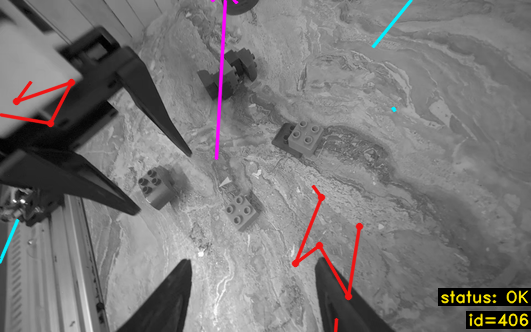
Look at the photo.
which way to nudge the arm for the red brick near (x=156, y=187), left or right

Looks like left.

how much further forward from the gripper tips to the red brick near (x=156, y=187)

Around 6.0 inches forward.

